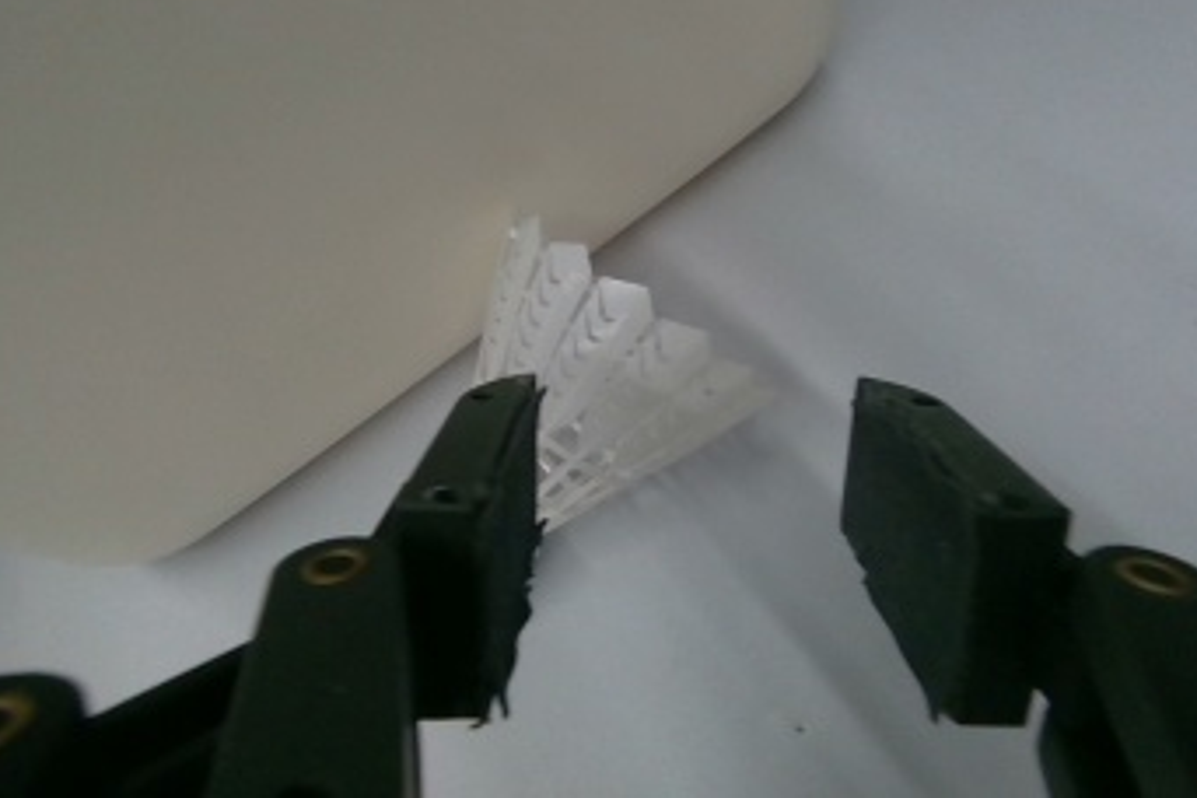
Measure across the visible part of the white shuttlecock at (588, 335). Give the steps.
True size ≈ 5.9 cm
Edge pixels: (524, 221), (661, 465)
Size in pixels = sqrt((661 - 524)^2 + (465 - 221)^2) = 280 px
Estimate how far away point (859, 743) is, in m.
0.139
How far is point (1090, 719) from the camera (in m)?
0.064
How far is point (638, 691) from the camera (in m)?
0.152
